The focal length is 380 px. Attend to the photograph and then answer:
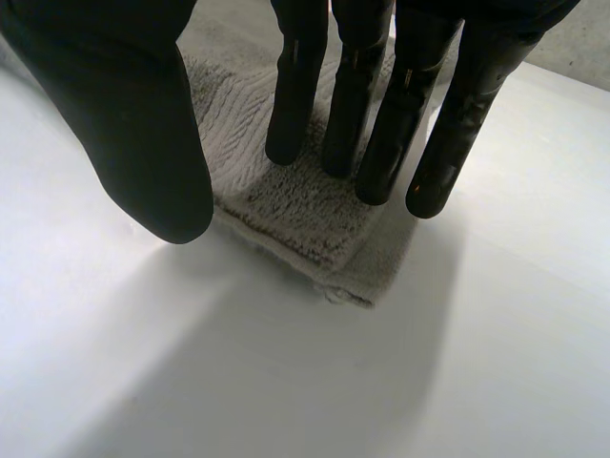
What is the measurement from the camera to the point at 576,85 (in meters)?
0.516

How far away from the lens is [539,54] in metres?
0.565

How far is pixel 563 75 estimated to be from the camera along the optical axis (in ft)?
1.847

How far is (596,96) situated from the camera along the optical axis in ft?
1.580
